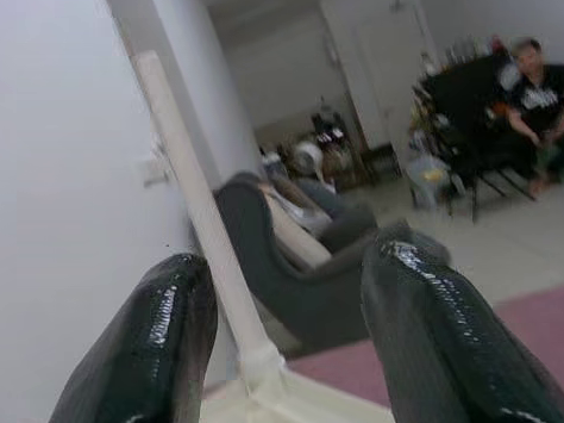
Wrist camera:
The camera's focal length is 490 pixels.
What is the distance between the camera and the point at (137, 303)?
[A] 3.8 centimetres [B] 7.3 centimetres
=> B
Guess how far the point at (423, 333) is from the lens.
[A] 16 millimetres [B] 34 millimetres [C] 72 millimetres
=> C
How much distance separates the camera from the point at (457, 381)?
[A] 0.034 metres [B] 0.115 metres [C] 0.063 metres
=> C
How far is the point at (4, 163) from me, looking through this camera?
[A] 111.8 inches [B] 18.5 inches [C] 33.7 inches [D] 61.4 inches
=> C
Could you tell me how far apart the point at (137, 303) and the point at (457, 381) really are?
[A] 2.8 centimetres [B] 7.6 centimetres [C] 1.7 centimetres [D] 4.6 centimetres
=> D
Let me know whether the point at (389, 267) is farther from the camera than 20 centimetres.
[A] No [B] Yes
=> A
